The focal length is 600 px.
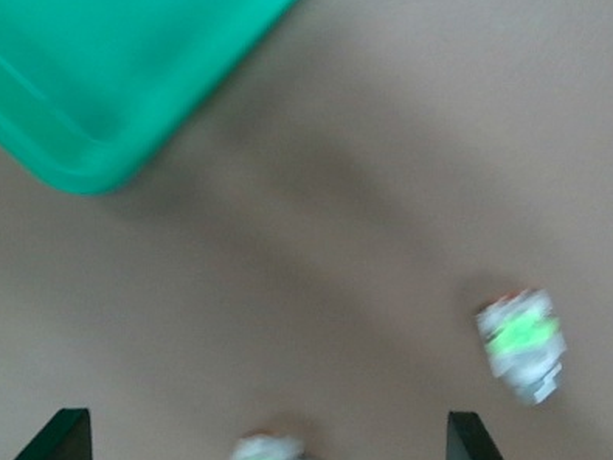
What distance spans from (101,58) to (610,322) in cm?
35.2

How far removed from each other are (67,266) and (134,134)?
12.3cm

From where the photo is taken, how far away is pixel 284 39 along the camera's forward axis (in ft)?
1.09

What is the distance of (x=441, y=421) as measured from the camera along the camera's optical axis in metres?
0.42

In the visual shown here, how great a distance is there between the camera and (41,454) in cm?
12.7

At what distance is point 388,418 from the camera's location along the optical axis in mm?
428

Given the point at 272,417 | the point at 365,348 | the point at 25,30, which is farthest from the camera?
the point at 272,417

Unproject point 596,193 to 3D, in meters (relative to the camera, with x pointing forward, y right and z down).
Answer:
(0.349, 0.170, -0.022)

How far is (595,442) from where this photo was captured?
419mm

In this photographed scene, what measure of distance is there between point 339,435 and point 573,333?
176 millimetres

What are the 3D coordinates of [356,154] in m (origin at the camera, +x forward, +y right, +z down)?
(0.354, 0.029, -0.045)

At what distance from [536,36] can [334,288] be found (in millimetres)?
191

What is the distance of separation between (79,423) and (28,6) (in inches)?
11.00

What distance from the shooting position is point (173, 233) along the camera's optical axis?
38.6cm

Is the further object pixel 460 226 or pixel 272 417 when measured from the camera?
pixel 272 417

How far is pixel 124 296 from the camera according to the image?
1.339ft

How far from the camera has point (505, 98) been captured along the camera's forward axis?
33.3 centimetres

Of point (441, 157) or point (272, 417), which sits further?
point (272, 417)

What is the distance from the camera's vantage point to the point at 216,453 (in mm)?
455

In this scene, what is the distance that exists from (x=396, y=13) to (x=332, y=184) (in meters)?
0.10

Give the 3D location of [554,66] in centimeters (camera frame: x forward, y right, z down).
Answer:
(32.3, 13.6, -9.0)

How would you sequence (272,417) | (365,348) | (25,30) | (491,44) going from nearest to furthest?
(491,44), (25,30), (365,348), (272,417)

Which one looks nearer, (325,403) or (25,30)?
(25,30)
